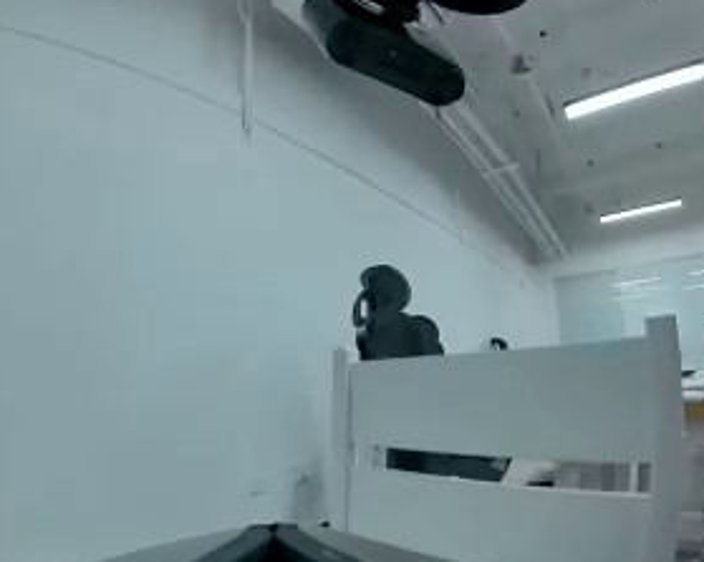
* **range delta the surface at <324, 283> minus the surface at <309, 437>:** 0.3 m
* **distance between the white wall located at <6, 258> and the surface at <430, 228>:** 2.8 m
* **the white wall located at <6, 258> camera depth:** 0.9 m
